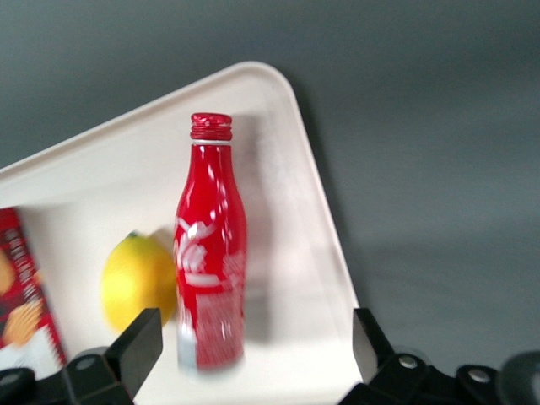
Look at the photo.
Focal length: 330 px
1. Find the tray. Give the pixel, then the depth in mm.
(291, 245), 254 millimetres
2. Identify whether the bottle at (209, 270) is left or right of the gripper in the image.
The side of the gripper that the bottle at (209, 270) is on is the left.
